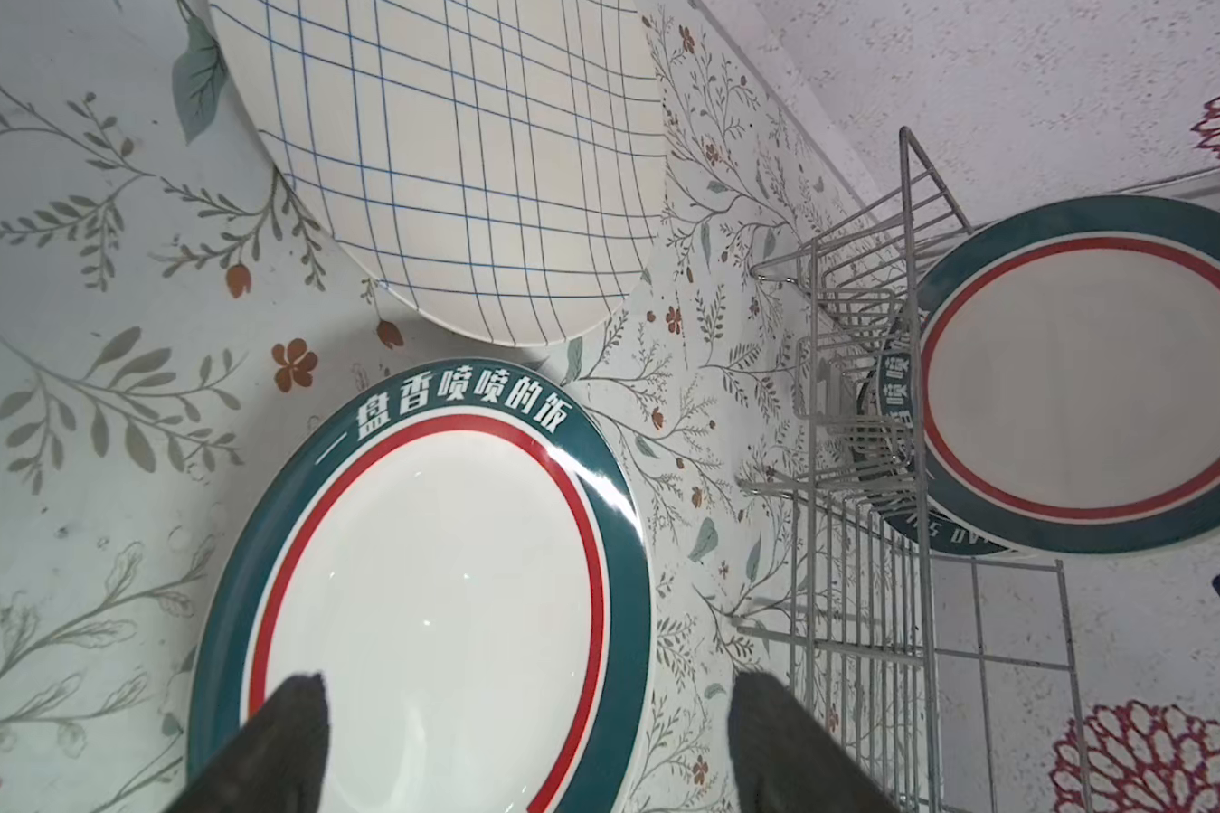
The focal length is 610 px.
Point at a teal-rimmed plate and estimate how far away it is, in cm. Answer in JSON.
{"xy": [1132, 339], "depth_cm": 32.8}
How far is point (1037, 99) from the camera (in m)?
0.54
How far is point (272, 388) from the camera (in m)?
0.20
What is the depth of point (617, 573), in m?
0.28
